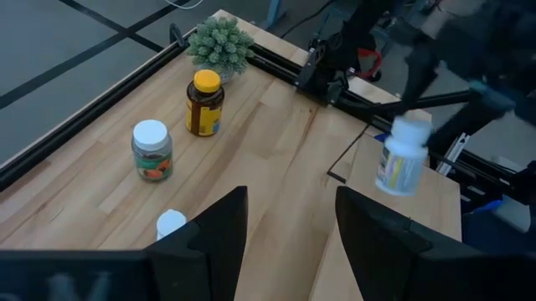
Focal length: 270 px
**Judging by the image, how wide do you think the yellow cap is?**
Around 1.8 inches.

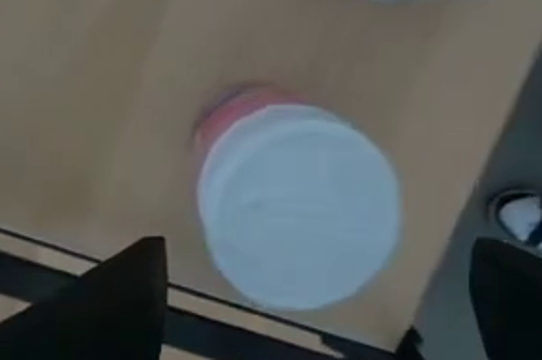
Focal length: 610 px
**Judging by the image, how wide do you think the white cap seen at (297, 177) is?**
Around 1.5 inches.

